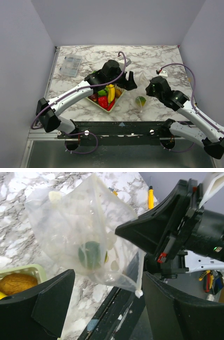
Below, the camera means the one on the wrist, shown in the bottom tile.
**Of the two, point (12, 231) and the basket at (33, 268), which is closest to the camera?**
basket at (33, 268)

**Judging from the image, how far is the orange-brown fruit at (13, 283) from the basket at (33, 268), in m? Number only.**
0.051

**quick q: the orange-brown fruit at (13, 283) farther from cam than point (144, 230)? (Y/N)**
Y

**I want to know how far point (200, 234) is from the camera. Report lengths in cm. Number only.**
16.2

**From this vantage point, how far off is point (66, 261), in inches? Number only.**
14.1

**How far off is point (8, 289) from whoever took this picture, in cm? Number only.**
25.8

